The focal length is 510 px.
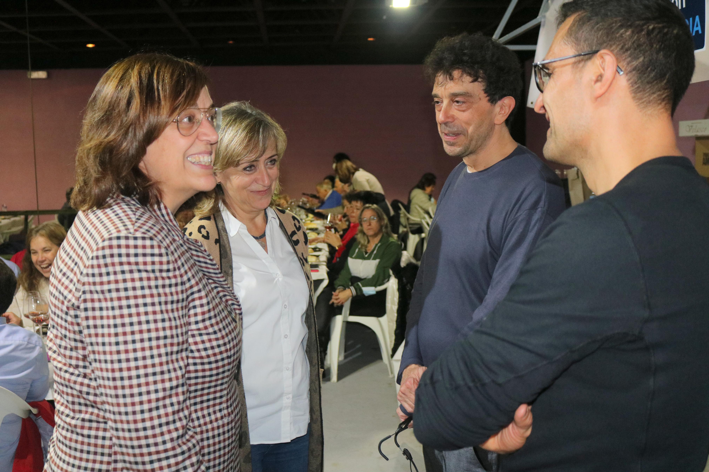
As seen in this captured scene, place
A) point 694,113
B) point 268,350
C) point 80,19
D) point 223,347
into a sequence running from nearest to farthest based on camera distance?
point 223,347 < point 268,350 < point 694,113 < point 80,19

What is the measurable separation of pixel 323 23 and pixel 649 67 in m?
8.30

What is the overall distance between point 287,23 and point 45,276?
6533 mm

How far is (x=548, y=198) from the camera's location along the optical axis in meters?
1.39

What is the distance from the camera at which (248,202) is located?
5.46 ft

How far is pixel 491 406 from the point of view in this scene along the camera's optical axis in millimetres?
742

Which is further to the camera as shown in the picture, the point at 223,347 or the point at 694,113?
the point at 694,113

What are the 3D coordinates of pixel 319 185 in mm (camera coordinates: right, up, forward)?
(-621, 902, 9070)

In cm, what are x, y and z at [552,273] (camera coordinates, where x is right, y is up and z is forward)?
(27, -5, 70)

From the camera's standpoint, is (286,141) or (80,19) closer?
(286,141)

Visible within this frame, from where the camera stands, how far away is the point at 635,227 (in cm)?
68

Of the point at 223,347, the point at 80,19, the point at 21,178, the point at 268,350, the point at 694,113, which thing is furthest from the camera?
the point at 21,178

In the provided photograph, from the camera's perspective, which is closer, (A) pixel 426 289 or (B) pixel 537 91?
(A) pixel 426 289

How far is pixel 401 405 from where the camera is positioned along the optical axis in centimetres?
141

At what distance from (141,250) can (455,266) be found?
920mm

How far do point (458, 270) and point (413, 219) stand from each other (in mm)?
6069

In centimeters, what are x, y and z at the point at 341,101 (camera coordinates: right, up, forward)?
(-28, 291, 1098)

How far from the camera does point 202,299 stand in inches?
40.0

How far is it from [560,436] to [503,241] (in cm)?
73

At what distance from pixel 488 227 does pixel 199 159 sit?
0.82m

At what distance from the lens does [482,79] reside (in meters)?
1.70

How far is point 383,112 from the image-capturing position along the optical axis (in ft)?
36.4

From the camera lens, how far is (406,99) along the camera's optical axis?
36.3 ft
